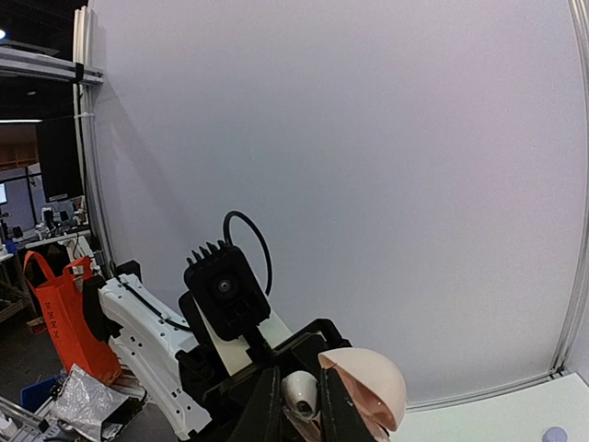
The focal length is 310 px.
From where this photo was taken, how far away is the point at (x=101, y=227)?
55.7cm
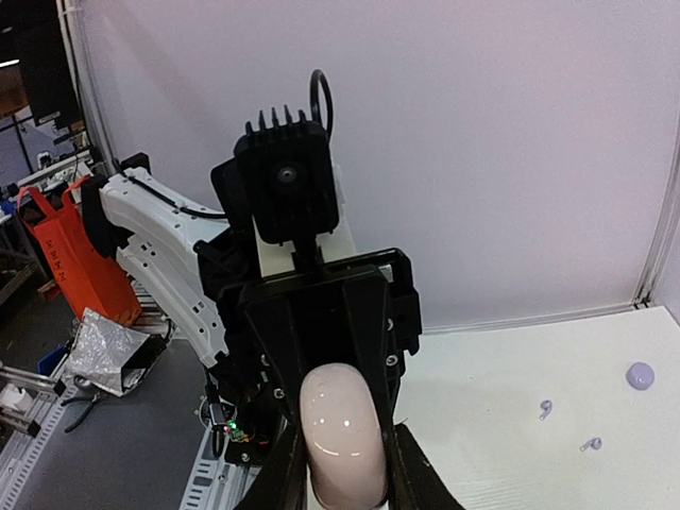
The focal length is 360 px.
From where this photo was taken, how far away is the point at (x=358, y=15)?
41.2cm
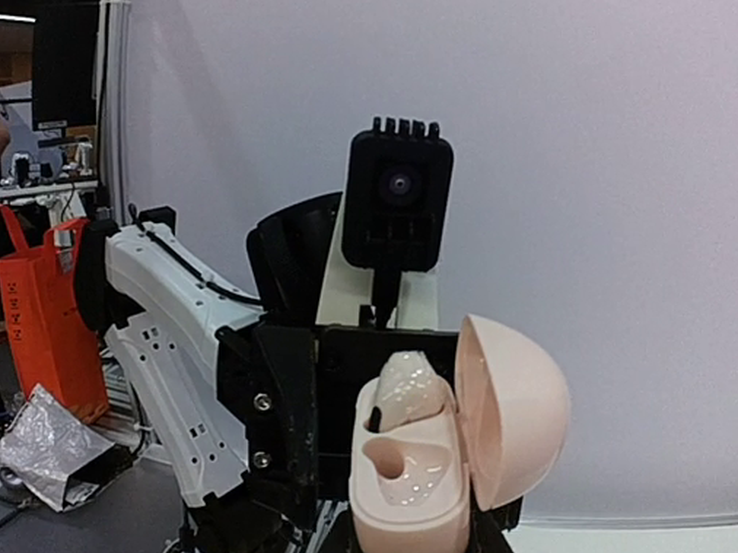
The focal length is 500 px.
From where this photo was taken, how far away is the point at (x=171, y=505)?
59.8cm
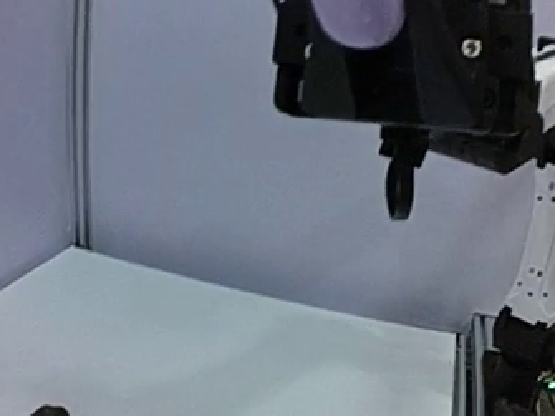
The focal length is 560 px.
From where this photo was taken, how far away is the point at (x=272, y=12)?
83.0cm
